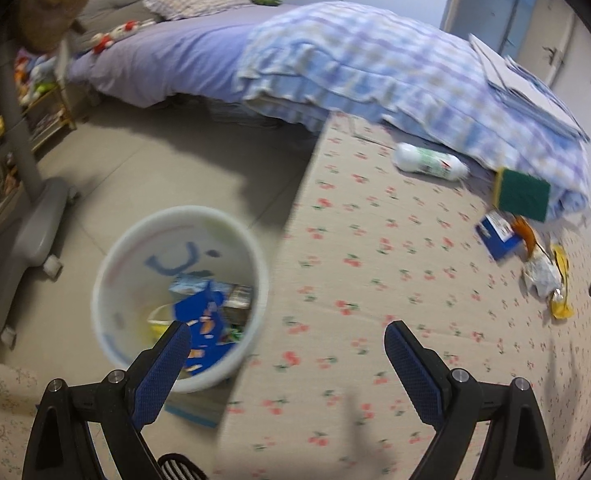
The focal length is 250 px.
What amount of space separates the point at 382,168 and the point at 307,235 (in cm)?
15.1

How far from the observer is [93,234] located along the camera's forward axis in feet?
1.860

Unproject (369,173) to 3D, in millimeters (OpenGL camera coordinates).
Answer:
(94, 85, -297)

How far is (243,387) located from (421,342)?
0.515 feet

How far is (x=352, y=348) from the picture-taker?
18.5 centimetres

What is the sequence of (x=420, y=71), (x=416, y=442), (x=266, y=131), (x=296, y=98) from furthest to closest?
1. (x=266, y=131)
2. (x=296, y=98)
3. (x=420, y=71)
4. (x=416, y=442)

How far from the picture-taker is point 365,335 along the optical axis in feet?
0.628

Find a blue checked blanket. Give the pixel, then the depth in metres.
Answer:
[378,74], 0.310 metres

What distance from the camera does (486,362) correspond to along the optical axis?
178mm

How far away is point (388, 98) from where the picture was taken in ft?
1.027

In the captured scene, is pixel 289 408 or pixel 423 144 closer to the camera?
pixel 289 408

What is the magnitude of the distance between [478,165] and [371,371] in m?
0.356

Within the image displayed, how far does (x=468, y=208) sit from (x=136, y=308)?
0.467m

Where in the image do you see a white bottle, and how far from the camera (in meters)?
(429, 162), 0.287 meters

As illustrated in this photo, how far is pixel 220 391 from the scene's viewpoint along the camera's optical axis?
1.018 ft

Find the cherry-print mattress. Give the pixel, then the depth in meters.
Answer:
[378, 265], 0.229 meters

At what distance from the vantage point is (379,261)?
230 millimetres

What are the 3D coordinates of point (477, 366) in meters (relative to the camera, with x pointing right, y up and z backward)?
(0.186, -0.123, -0.176)

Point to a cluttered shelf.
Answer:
[42, 99]

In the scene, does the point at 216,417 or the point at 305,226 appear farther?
the point at 216,417

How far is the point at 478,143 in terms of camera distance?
27.5cm

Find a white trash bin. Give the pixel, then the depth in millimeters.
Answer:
[111, 265], 215 millimeters
